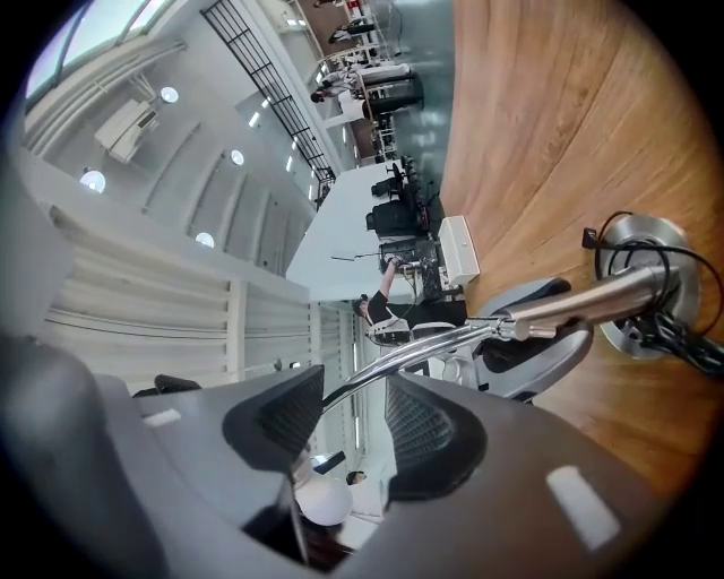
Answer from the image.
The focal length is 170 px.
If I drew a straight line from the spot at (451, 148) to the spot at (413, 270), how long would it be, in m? 1.506 m
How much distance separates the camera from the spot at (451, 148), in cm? Approximately 52.7 cm.
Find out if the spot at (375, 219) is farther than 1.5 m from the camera Yes.
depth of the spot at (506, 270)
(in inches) It's about 14.7 in away.
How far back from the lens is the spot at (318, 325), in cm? Close to 349.1 cm.
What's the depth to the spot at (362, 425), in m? Depth: 4.471 m.
